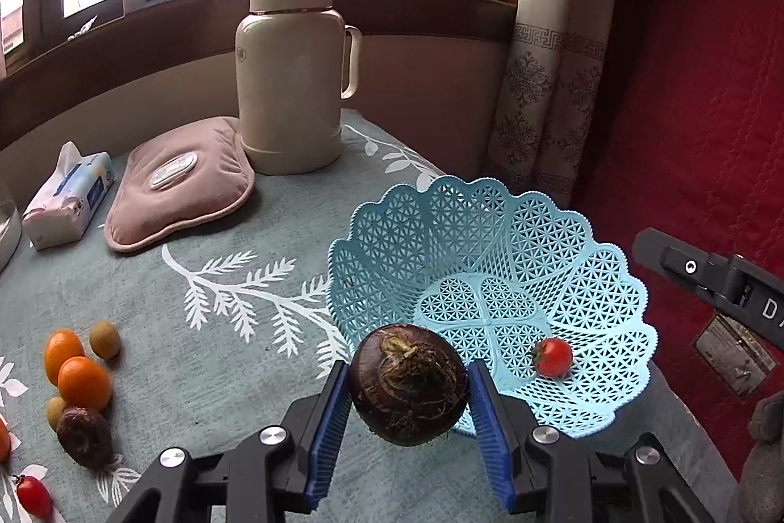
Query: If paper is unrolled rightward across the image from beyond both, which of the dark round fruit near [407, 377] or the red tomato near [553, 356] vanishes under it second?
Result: the red tomato
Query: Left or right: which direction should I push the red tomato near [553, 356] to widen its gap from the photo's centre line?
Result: right
